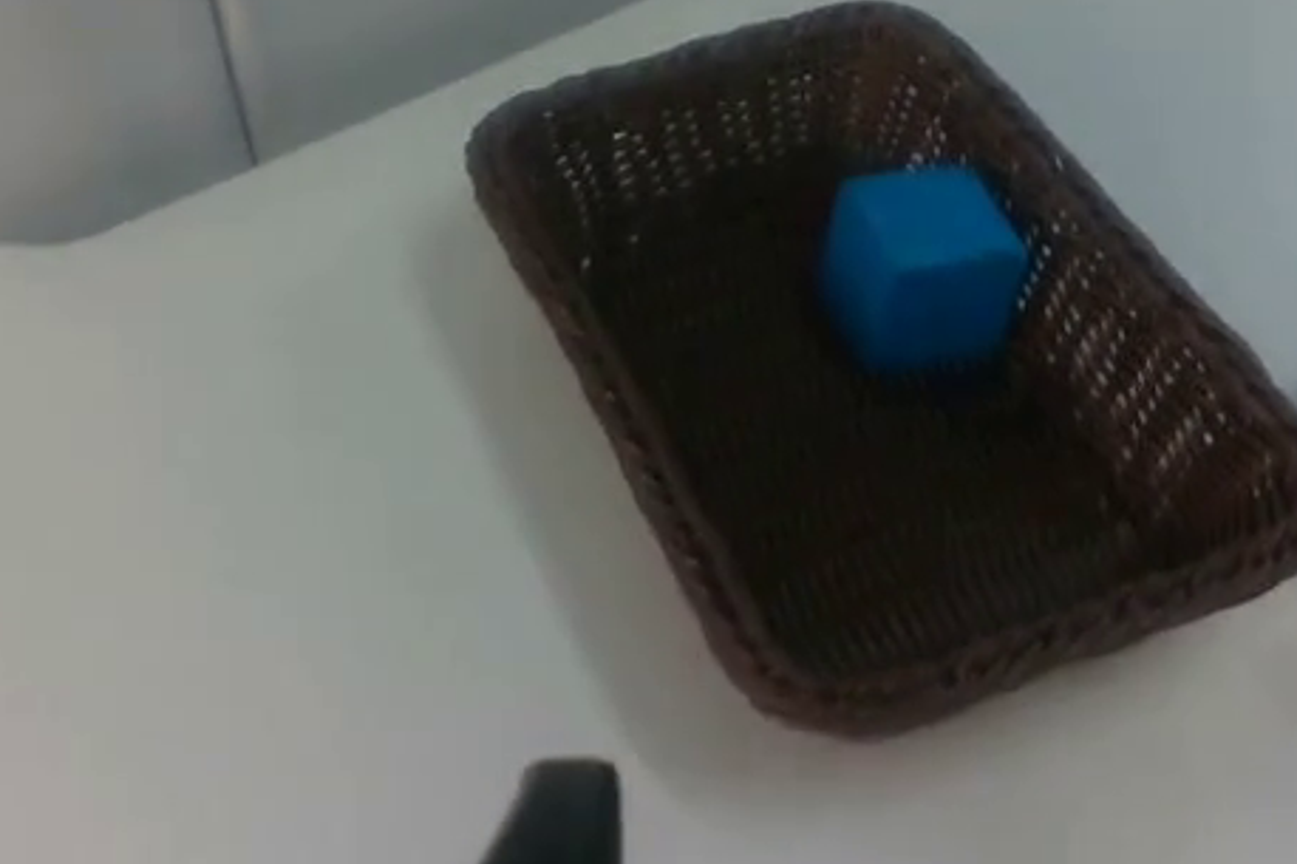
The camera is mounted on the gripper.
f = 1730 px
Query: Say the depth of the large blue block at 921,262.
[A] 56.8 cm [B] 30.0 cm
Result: A
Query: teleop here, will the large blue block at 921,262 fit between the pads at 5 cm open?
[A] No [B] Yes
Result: A
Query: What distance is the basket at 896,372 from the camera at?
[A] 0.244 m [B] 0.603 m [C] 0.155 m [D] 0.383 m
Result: B
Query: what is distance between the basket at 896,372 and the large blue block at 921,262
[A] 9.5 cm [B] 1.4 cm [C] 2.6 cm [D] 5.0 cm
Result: D
